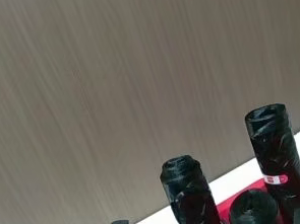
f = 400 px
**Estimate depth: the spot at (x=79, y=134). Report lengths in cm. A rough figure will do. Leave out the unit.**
56

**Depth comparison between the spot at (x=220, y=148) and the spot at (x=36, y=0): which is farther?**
spot at (x=220, y=148)

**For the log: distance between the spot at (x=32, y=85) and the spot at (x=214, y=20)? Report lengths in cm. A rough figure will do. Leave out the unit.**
27

